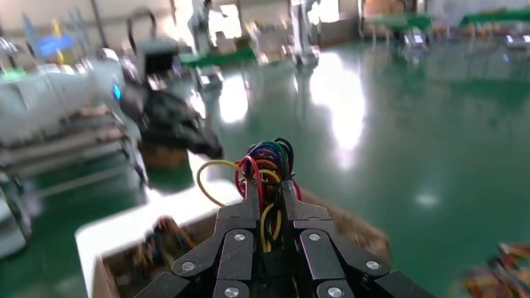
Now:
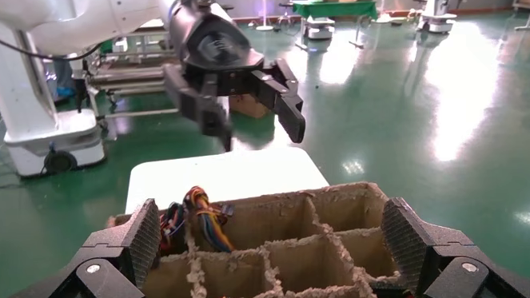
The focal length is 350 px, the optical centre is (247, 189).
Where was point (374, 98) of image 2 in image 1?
[273, 128]
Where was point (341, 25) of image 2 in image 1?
[228, 71]
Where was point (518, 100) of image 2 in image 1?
[385, 106]
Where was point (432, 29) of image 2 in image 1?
[304, 62]
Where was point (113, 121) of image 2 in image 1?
[23, 204]
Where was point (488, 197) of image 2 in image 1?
[385, 188]
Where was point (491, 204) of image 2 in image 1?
[389, 193]
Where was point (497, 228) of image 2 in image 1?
[399, 210]
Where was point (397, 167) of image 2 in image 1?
[309, 181]
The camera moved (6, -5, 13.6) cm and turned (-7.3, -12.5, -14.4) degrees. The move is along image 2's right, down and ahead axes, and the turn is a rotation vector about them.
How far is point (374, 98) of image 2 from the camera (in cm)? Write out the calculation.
Same point in image 1: (273, 128)
Lens distortion: small
With the camera's turn undone = (273, 128) rotated by (7.3, 12.5, 14.4) degrees = (375, 96)
Parallax in y = 96 - 98 = -2 px, too small to triangulate
Depth ≈ 374.5 cm
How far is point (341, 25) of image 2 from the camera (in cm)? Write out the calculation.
Same point in image 1: (228, 71)
Lens distortion: small
With the camera's turn undone = (228, 71) rotated by (7.3, 12.5, 14.4) degrees = (344, 25)
Parallax in x = 344 - 341 = 3 px, too small to triangulate
Depth ≈ 698.8 cm
